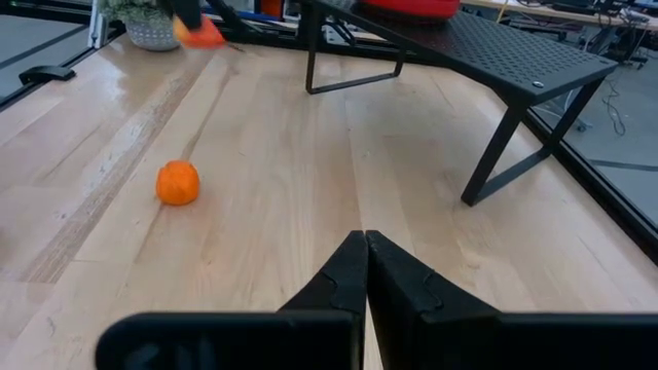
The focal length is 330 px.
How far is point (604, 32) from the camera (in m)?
2.357
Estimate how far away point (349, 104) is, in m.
0.522
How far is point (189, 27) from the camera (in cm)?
23.6
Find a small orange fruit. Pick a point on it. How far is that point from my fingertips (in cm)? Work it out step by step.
Where the fingertips would meet: at (362, 244), depth ≈ 10.9 cm
Small orange fruit: at (177, 184), depth ≈ 29.9 cm
Forward = object depth - fingertip depth = 29.9 - 10.9 = 19.0 cm
Right of the fingertips ≈ -14.9 cm
Down from the fingertips ≈ -2.1 cm
Straight-line distance = √(forward² + right² + down²) = √(19.0² + (-14.9)² + (-2.1)²) = 24.2 cm
